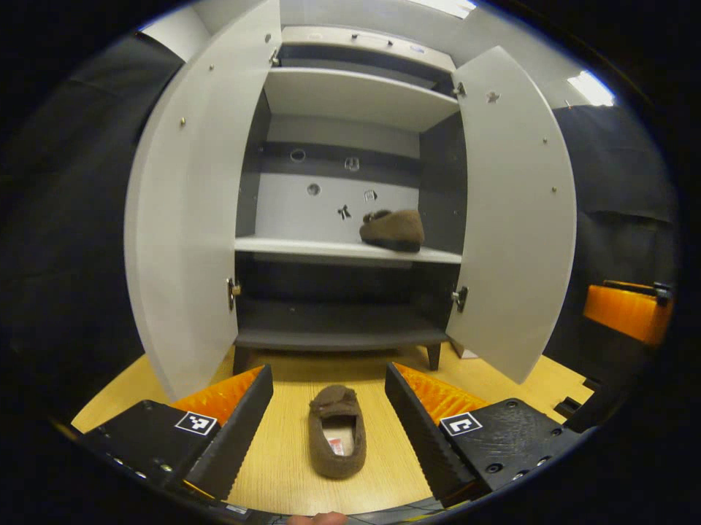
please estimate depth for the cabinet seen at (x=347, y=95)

471 millimetres, roughly.

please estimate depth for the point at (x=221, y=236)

321 millimetres, roughly.

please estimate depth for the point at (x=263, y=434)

254 millimetres, roughly.

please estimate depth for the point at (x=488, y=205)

396 millimetres, roughly.

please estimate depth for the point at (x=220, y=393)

91 millimetres, roughly.

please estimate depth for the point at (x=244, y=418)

80 millimetres, roughly.

